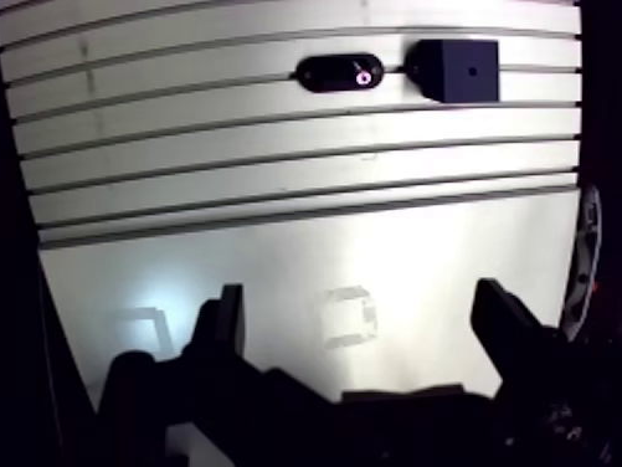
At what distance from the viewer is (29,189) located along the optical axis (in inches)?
22.04

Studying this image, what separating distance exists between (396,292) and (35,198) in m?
0.520

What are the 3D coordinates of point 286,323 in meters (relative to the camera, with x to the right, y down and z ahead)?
(-0.034, 0.127, 0.664)

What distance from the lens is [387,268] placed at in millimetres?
653

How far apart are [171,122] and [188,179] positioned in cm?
7.6

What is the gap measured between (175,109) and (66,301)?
1.028 feet

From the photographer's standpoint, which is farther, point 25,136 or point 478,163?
point 478,163

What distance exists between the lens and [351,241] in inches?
24.83

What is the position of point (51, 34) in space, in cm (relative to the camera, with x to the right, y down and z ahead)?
(-32.2, -25.4, 49.7)

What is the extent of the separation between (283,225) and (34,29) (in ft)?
1.362

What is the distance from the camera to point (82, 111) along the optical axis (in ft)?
1.750

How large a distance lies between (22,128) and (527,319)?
61.0 cm

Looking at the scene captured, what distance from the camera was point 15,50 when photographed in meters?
0.489

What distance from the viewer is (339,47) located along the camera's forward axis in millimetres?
549

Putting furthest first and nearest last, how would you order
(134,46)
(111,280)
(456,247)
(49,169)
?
(456,247) > (111,280) > (49,169) > (134,46)

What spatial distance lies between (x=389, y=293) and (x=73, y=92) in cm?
50.3

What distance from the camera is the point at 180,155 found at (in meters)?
0.572

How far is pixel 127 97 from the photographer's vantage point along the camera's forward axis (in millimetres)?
539

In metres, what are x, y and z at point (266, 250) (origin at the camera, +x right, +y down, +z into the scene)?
(-0.058, 0.022, 0.619)

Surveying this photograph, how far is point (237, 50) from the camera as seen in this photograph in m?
0.534

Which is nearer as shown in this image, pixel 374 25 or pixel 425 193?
pixel 374 25

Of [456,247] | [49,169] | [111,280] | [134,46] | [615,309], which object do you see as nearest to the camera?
[134,46]
